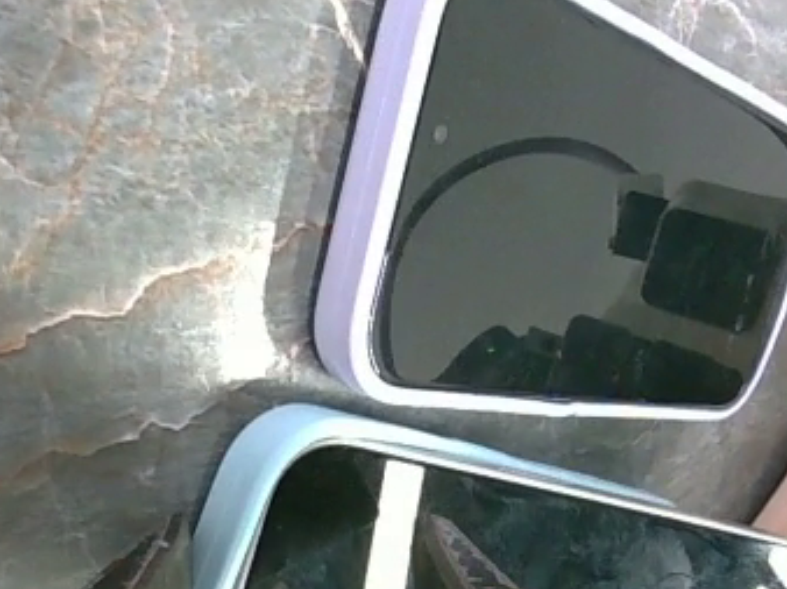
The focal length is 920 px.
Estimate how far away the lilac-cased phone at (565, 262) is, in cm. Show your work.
Actual size: about 7.6 cm
Edge pixels: (531, 415), (622, 11)
Size in the image = sqrt((622 - 531)^2 + (415 - 11)^2) = 414 px
Depth = focal length * actual size / size in the image = 920 * 7.6 / 414 = 16.9 cm
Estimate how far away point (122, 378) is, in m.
0.137
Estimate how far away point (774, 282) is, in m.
0.233
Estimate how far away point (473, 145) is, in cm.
15.1
